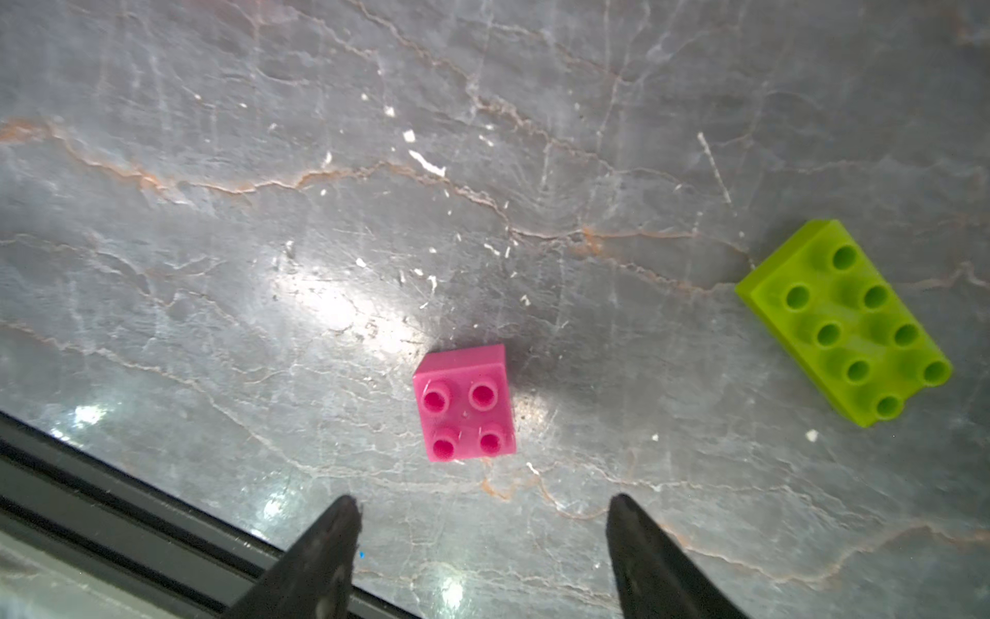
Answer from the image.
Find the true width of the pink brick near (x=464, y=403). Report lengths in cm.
3.1 centimeters
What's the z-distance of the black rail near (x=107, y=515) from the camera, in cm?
15.9 centimeters
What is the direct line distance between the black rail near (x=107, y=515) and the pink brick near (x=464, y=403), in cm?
18.3 centimeters
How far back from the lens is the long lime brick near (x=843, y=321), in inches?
4.3 inches
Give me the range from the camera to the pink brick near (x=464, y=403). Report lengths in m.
0.117 meters
